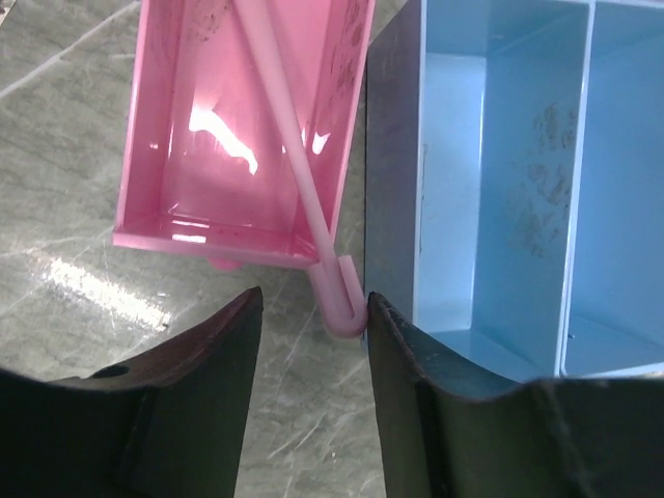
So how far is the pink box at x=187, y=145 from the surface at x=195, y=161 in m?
0.008 metres
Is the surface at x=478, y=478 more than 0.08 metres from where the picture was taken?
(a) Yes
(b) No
(b)
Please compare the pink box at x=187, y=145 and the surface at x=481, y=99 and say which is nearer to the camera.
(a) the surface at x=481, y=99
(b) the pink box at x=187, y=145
(b)
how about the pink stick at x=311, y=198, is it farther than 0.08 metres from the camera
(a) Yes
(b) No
(a)
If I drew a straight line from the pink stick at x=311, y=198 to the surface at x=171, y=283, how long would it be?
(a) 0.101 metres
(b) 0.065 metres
(a)
